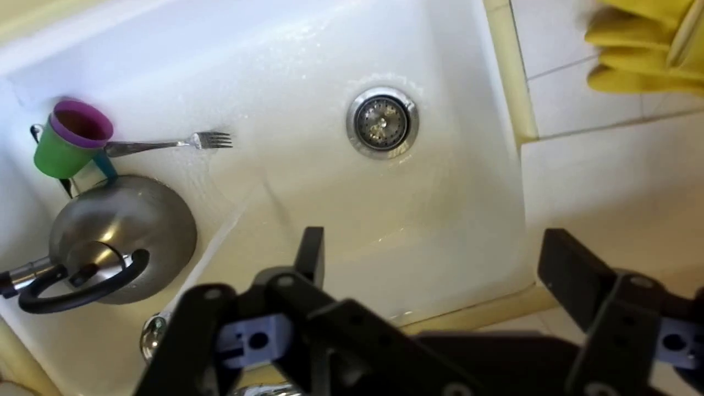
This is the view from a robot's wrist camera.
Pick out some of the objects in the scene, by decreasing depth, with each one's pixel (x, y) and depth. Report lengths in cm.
- white sink: [436, 227], 65.9 cm
- silver fork: [205, 139], 62.1 cm
- metal sink strainer: [382, 122], 61.8 cm
- purple cup: [99, 136], 59.5 cm
- green cup: [75, 131], 57.5 cm
- metal kettle: [124, 239], 55.5 cm
- yellow rubber glove: [659, 47], 35.6 cm

